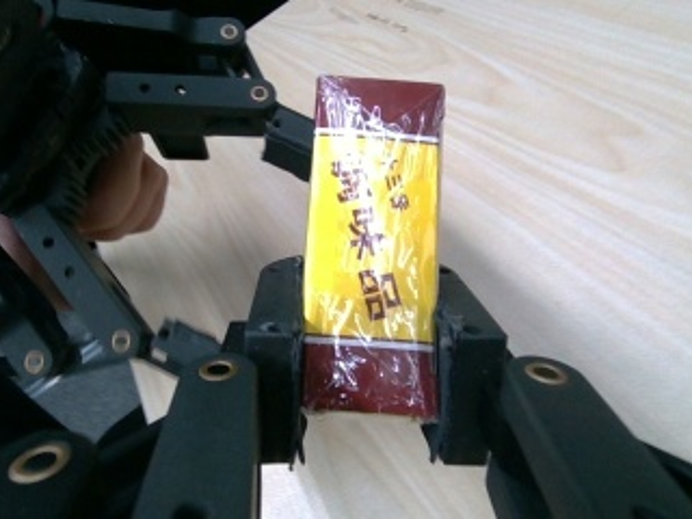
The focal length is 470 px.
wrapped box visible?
Yes
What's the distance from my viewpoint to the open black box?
I'd need a view that shows the open black box, and this one doesn't.
